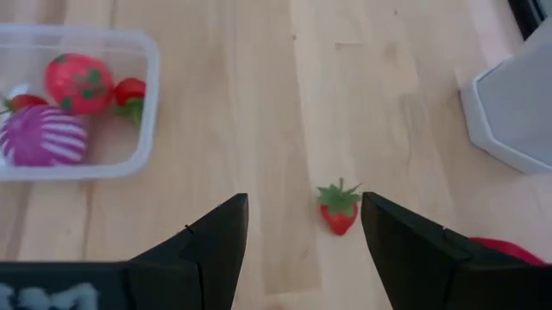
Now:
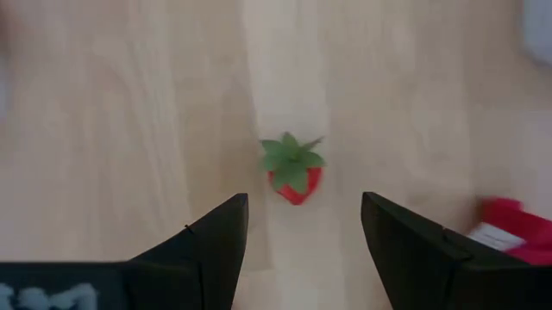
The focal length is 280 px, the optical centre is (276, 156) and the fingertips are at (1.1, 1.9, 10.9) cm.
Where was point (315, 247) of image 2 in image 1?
[353, 272]
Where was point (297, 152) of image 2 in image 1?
[342, 194]
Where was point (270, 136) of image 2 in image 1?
[322, 185]
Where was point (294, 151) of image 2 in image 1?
[340, 193]
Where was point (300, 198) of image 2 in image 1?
[344, 229]
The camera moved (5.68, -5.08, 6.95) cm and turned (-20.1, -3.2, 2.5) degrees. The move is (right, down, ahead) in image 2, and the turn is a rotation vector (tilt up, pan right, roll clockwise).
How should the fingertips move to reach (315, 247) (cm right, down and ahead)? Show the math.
Match in image 1: (353, 272)
Lens distortion: small
Corrected for the turn = (353, 272) rotated by (20.1, 3.2, -2.5) degrees = (366, 165)
Shift in y = 165 - 247 = -82 px
Pixels from centre = 165 - 156 = 9 px
Depth = (focal length × move down - pixels from centre × move ahead) / shift = (280 × (-5.08) - 9 × 6.95) / (-82) = (-1422.4 - 62.55) / (-82) = -1484.95 / (-82) = 18.1 cm
Right of the camera = (x - centre x) × depth / focal length = (315 - 276) × 18.1 / 280 = 2.5 cm
Down from the camera = (y - centre y) × depth / focal length = (247 - 156) × 18.1 / 280 = 5.9 cm
Offset = (right, down, depth) - fingertips = (2.5, 5.9, 18.1) - (1.1, 1.9, 10.9) = (1.4, 4.0, 7.2) cm
Is that point where the fingertips would close? no
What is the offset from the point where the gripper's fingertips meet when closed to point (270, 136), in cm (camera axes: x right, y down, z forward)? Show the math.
Match in image 1: (322, 185)
Lens distortion: small
Corrected for the turn = (322, 185) rotated by (20.1, 3.2, -2.5) degrees = (339, 82)
Shift in x = 339 - 270 = 69 px
Pixels from centre = 339 - 276 = 63 px
Depth = (focal length × move right - pixels from centre × move ahead) / shift = (280 × 5.68 - 63 × 6.95) / 69 = (1590.4 - 437.85) / 69 = 1152.55 / 69 = 16.7 cm
Right of the camera = (x - centre x) × depth / focal length = (270 - 276) × 16.7 / 280 = -0.4 cm
Down from the camera = (y - centre y) × depth / focal length = (136 - 156) × 16.7 / 280 = -1.2 cm
Offset = (right, down, depth) - fingertips = (-0.4, -1.2, 16.7) - (1.1, 1.9, 10.9) = (-1.5, -3.1, 5.8) cm
Is that point where the fingertips would close? no
